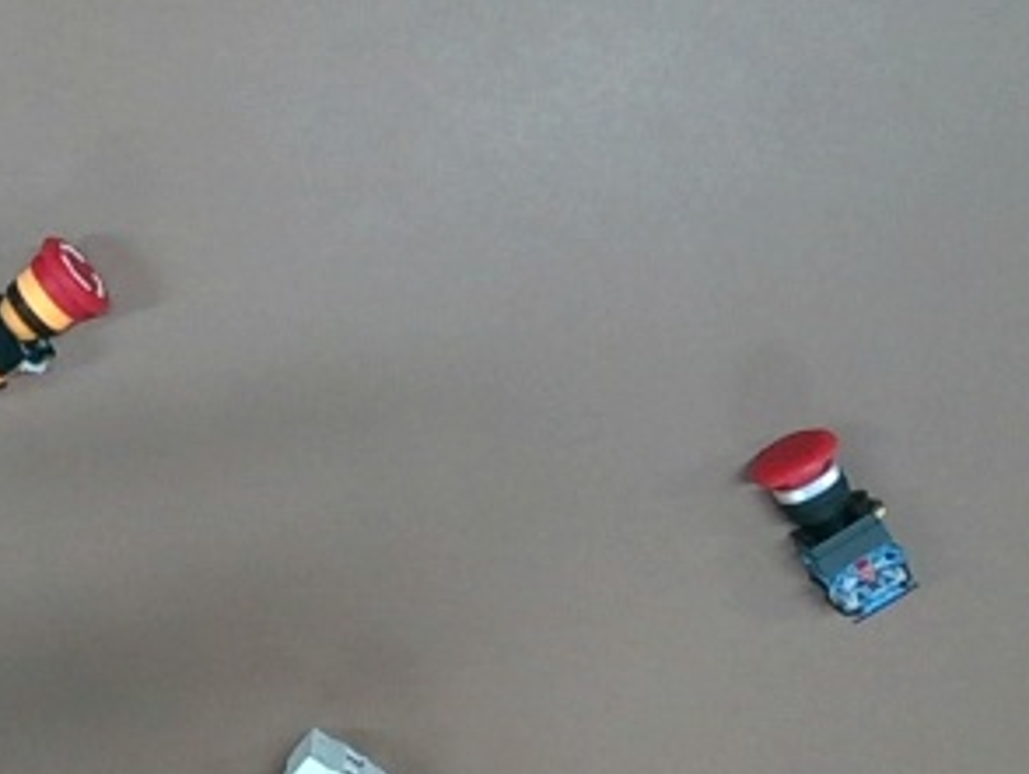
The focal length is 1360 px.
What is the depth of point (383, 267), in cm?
57.9
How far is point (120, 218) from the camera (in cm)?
57.8
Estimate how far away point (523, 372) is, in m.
0.584
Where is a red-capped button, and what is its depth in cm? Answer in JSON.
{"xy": [792, 464], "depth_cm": 55.9}
